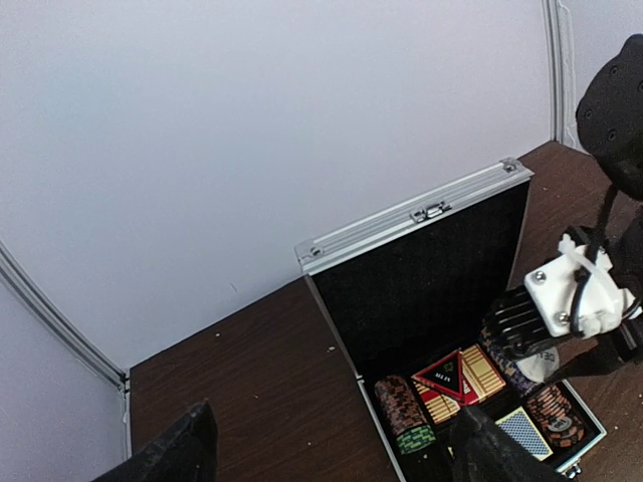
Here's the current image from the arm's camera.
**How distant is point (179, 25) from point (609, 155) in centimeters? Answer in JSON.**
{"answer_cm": 47.6}

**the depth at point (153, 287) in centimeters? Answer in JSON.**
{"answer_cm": 51.4}

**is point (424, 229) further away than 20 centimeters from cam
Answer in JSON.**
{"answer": true}

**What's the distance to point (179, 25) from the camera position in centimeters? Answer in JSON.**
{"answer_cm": 34.9}

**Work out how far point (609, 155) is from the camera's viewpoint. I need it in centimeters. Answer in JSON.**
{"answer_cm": 10.7}

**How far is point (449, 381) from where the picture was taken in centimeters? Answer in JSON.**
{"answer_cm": 34.1}

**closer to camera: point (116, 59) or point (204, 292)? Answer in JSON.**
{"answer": "point (116, 59)"}

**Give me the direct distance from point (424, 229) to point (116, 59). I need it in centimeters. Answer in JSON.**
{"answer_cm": 43.3}

